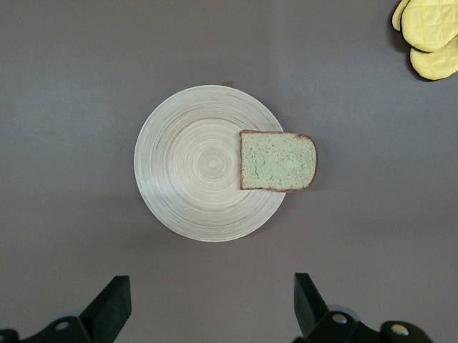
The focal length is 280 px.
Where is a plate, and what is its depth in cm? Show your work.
Pixel: (187, 157)
Endpoints: (206, 85), (211, 240)
Size in the image = √((211 − 206)² + (240 − 85)²) = 155 px
Actual size ≈ 30.0 cm
Distance = focal length × actual size / size in the image = 280 × 30.0 / 155 = 54.2 cm
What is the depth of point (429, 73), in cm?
51.2
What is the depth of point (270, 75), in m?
0.544
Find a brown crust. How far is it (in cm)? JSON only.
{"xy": [299, 136], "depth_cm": 48.9}
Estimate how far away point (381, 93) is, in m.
0.537
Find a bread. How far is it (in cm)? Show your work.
Pixel: (277, 160)
Endpoints: (241, 160), (316, 163)
Size in the image = √((316 − 241)² + (163 − 160)²) = 75 px
Actual size ≈ 13.8 cm
Distance = focal length × actual size / size in the image = 280 × 13.8 / 75 = 51.5 cm
